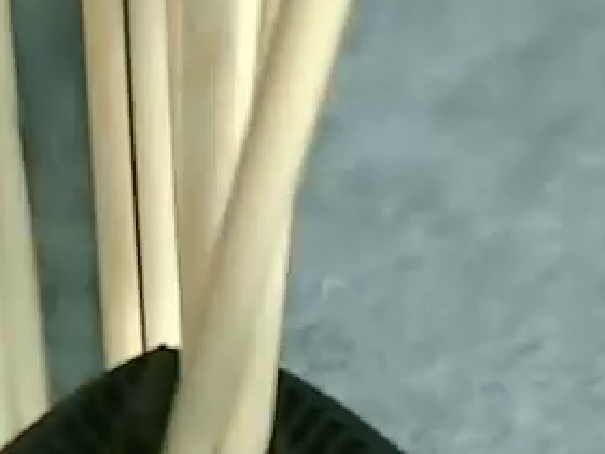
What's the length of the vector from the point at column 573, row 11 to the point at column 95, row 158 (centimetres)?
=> ~7.7 cm
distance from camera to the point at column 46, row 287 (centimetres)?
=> ~14.3 cm
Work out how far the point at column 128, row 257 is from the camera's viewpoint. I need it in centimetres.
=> ~14.1 cm
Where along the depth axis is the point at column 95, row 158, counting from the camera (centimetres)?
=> ~13.9 cm
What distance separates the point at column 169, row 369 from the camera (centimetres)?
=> ~12.3 cm
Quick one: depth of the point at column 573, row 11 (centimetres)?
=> ~15.2 cm
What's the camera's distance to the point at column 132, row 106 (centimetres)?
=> ~13.9 cm
